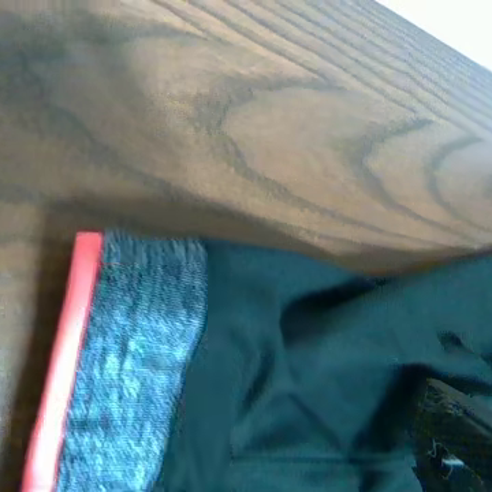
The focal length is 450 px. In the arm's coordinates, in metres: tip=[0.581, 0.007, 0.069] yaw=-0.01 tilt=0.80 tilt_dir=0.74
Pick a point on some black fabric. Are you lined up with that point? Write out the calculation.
Black fabric: pixel (327, 339)
Where the gripper would land if lowered straight down: (85, 363)
Gap right in the image ≈ 0.125 m
Gap up in the image ≈ -0.004 m
Image right, in the arm's axes = (cos(yaw), sin(yaw)) = (cos(-0.01), sin(-0.01)) = (1.000, -0.010)
Image up, in the arm's axes = (-sin(yaw), cos(yaw)) = (0.010, 1.000)
Move = gap right × image right + gap up × image up = 0.125 × (1.000, -0.010) + (-0.004) × (0.010, 1.000) = (0.125, -0.005) m
Goal = tip + move = (0.581, 0.007) + (0.125, -0.005) = (0.706, 0.002) m
Distance to move = √(0.125² + (-0.005)²) = 0.125 m
Lined up (within 0.02 m)? 0.125 ≥ 0.02, so no
